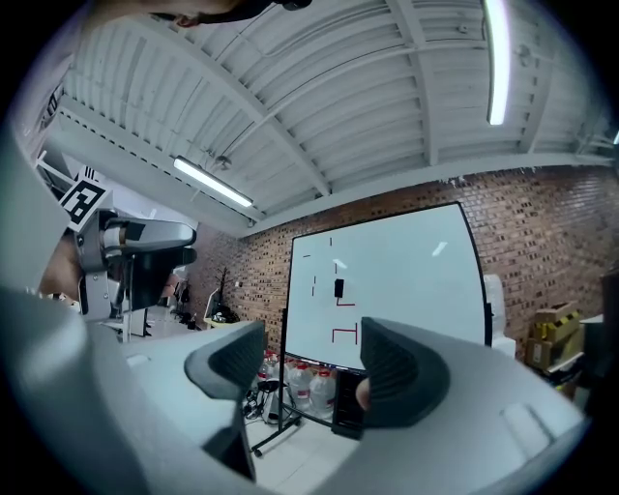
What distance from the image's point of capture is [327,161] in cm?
181.1

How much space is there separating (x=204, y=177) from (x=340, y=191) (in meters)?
1.88

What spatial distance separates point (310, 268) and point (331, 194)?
150.0 centimetres

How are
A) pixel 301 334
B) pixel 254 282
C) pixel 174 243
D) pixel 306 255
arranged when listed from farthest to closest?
pixel 254 282
pixel 306 255
pixel 301 334
pixel 174 243

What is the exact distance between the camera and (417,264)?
2.164 feet

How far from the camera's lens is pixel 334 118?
1.25 meters

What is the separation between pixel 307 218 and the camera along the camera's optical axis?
2253mm

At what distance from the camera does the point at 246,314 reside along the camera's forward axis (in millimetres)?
2294

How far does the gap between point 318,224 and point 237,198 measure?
48.92 inches

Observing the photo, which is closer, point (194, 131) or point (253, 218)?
point (194, 131)

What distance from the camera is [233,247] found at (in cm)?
326.3

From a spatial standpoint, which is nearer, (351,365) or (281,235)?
(351,365)

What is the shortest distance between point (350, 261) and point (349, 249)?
7.7cm

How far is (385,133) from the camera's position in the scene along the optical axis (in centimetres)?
133.2

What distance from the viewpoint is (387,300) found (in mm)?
688

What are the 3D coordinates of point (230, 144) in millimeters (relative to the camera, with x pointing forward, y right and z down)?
(1510, -1024, -1319)

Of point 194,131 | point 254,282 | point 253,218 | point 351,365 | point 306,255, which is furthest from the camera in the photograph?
point 253,218

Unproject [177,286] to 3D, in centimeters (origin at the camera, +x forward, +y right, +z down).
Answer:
(413.0, -484.1, 144.5)

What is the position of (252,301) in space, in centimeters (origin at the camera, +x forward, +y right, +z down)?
(231.1, -98.1, 92.4)

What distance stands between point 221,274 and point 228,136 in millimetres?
2946

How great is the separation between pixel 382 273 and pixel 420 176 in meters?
1.56

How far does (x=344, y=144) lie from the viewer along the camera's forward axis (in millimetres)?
1542

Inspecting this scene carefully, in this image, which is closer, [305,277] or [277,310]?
[305,277]
